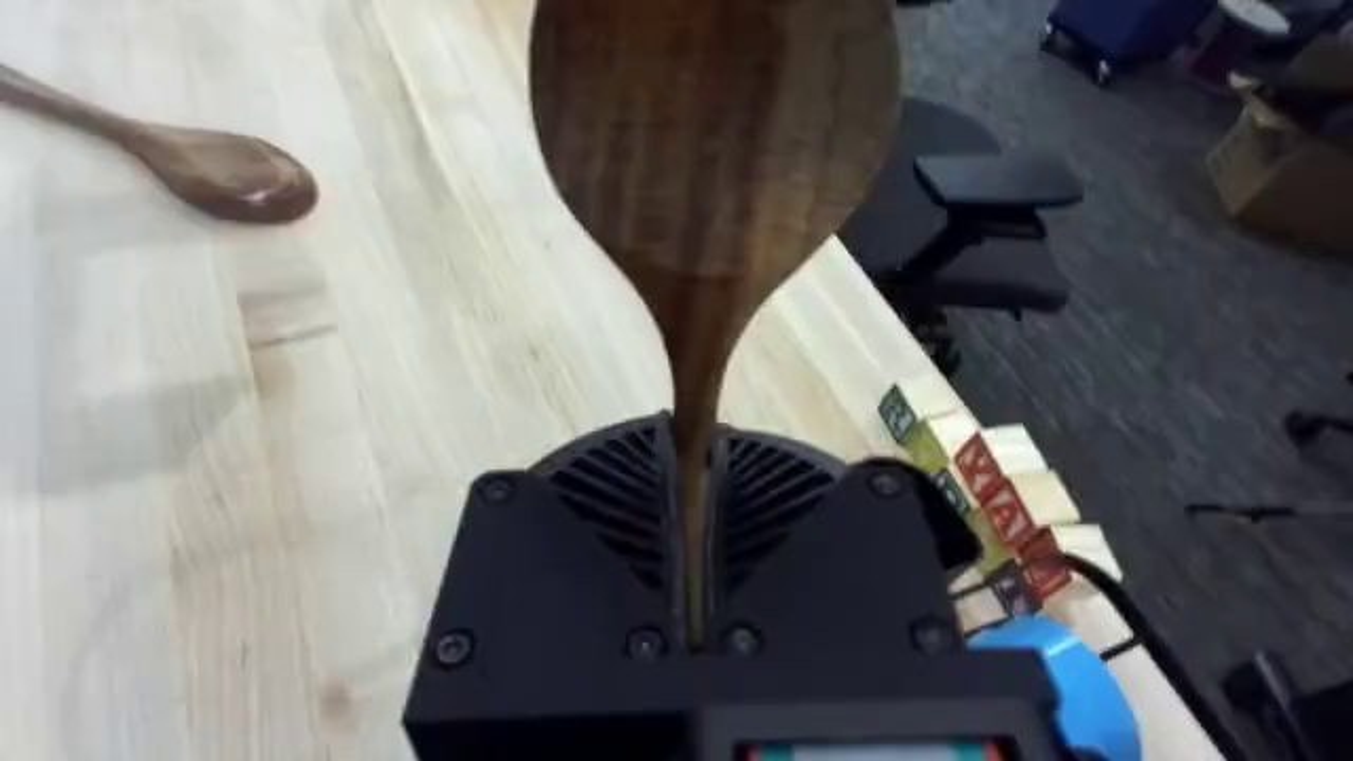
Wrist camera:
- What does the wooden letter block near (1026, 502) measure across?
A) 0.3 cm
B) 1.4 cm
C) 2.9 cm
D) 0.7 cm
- C) 2.9 cm
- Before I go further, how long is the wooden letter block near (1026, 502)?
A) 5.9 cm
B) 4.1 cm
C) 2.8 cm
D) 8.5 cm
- B) 4.1 cm
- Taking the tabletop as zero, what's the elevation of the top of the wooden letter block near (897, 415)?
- 2.1 cm.
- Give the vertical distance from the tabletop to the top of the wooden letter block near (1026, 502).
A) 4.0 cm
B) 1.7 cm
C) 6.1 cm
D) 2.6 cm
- C) 6.1 cm
